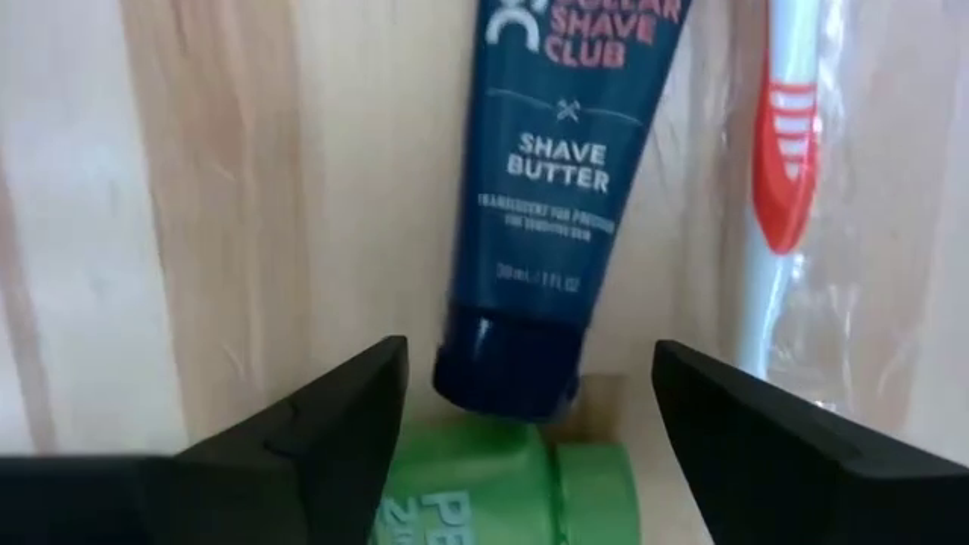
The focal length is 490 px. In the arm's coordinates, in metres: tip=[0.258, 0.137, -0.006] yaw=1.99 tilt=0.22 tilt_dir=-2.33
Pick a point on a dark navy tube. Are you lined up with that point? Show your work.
Dark navy tube: pixel (553, 167)
Going straight down, the gripper lands at: (534, 358)
Gap right in the picture ≈ 0.003 m
Gap up in the picture ≈ 0.040 m
Picture right, in the arm's axes = (cos(yaw), sin(yaw)) = (cos(1.99), sin(1.99)) = (-0.407, 0.913)
Picture up, in the arm's axes = (-sin(yaw), cos(yaw)) = (-0.913, -0.407)
Move = gap right × picture right + gap up × picture up = 0.003 × (-0.407, 0.913) + 0.040 × (-0.913, -0.407) = (-0.038, -0.014) m
Goal = tip + move = (0.258, 0.137) + (-0.038, -0.014) = (0.220, 0.123) m
Length of the move = √((-0.038)² + (-0.014)²) = 0.040 m
Lined up (within 0.02 m)? 0.040 ≥ 0.02, so no
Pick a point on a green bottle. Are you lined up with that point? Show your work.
Green bottle: pixel (485, 485)
Going straight down, the gripper lands at: (534, 358)
Gap right in the picture ≈ -0.010 m
Gap up in the picture ≈ -0.023 m
Picture right, in the arm's axes = (cos(yaw), sin(yaw)) = (cos(1.99), sin(1.99)) = (-0.407, 0.913)
Picture up, in the arm's axes = (-sin(yaw), cos(yaw)) = (-0.913, -0.407)
Move = gap right × picture right + gap up × picture up = -0.010 × (-0.407, 0.913) + (-0.023) × (-0.913, -0.407) = (0.025, 0.000) m
Goal = tip + move = (0.258, 0.137) + (0.025, 0.000) = (0.283, 0.137) m
Length of the move = √(0.025² + 0.000²) = 0.025 m
Lined up (within 0.02 m)? 0.025 ≥ 0.02, so no
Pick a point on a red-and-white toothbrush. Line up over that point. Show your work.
Red-and-white toothbrush: pixel (785, 152)
Going straight down, the gripper lands at: (534, 358)
Gap right in the picture ≈ 0.047 m
Gap up in the picture ≈ 0.044 m
Picture right, in the arm's axes = (cos(yaw), sin(yaw)) = (cos(1.99), sin(1.99)) = (-0.407, 0.913)
Picture up, in the arm's axes = (-sin(yaw), cos(yaw)) = (-0.913, -0.407)
Move = gap right × picture right + gap up × picture up = 0.047 × (-0.407, 0.913) + 0.044 × (-0.913, -0.407) = (-0.059, 0.025) m
Goal = tip + move = (0.258, 0.137) + (-0.059, 0.025) = (0.199, 0.162) m
Length of the move = √((-0.059)² + 0.025²) = 0.064 m
Already lined up (within 0.02 m)? 0.064 ≥ 0.02, so no
